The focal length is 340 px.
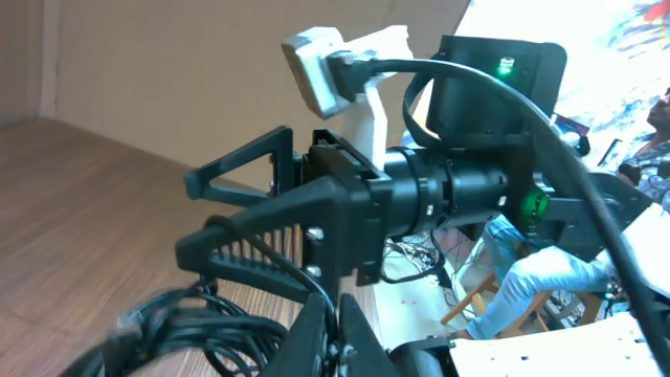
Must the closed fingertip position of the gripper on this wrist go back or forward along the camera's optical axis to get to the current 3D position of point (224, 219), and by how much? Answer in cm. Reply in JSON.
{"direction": "forward", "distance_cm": 5.9}

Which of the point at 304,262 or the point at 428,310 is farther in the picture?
the point at 428,310

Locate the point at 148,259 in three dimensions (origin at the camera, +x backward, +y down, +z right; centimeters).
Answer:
(-52.3, 10.8, -29.1)

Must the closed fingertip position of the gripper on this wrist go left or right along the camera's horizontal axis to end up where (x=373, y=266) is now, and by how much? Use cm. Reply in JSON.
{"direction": "right", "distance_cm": 2.0}

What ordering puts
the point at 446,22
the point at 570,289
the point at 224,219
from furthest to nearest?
the point at 570,289
the point at 446,22
the point at 224,219

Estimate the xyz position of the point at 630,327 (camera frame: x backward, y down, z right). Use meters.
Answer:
(-0.321, 0.131, 0.282)

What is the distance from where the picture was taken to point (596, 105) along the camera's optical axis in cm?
223.9

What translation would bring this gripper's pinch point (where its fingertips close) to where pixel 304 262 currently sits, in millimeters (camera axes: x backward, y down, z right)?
(-74, 3, -15)

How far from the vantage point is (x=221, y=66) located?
2.363 ft

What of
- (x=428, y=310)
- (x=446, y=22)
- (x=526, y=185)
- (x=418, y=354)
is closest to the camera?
(x=526, y=185)

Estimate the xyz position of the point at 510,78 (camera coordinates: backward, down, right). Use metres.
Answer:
(-0.196, -0.065, 0.101)

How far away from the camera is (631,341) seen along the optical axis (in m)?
0.310

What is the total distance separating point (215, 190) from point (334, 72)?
0.121 m

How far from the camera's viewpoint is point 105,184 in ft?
2.083

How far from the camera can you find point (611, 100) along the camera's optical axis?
222.5cm

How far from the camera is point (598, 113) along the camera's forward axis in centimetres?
226.0

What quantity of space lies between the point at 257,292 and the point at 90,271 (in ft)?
0.767

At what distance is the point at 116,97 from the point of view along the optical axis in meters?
0.749

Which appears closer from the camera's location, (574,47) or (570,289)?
(570,289)

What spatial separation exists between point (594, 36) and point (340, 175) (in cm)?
265.0

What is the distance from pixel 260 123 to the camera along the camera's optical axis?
77.1 centimetres

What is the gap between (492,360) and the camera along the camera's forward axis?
32.8cm

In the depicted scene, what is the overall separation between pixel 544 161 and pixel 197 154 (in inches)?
29.64

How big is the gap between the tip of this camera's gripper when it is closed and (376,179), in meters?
0.083

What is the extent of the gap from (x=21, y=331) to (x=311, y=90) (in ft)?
1.437

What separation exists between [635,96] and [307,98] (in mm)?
2896

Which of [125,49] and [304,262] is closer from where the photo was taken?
[304,262]
